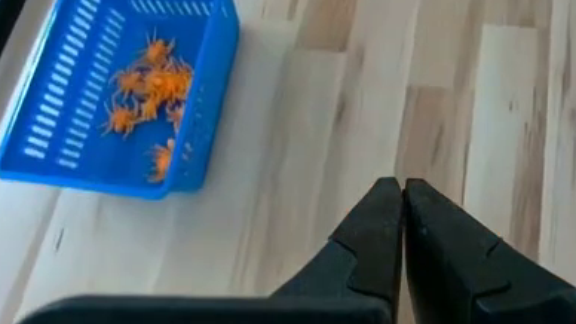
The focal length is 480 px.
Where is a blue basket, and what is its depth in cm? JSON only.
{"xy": [46, 85], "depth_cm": 30.2}
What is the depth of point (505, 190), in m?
0.284
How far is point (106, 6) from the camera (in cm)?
34.0
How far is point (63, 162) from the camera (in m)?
0.313
